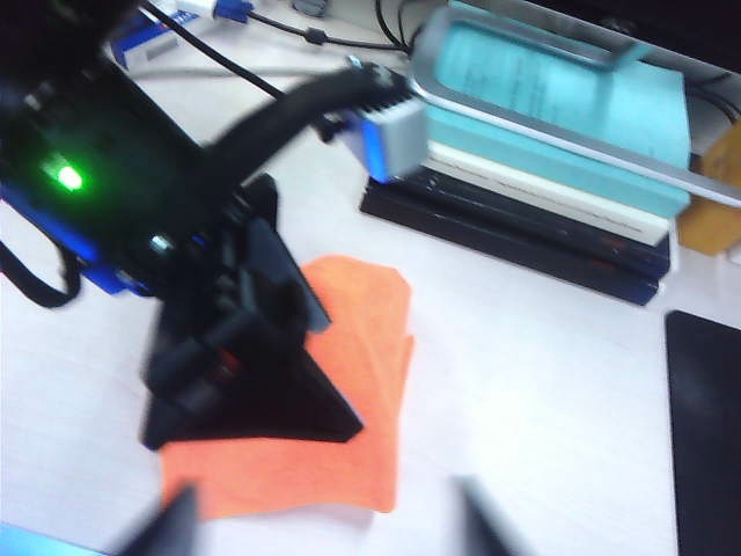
Input: From the wrist camera, does the green light at (68, 176) show up left or right of the gripper?
Output: Left.
Input: How far does the green light at (68, 176) lie from the point of view of this shot (mm)? No need to be exact.
Output: Approx. 162 millimeters.
Input: How far do you have to raise or lower the gripper, in its own frame, to point straight at the green light at (68, 176) (mm)? No need to be exact.
Output: Up by 23 millimeters.
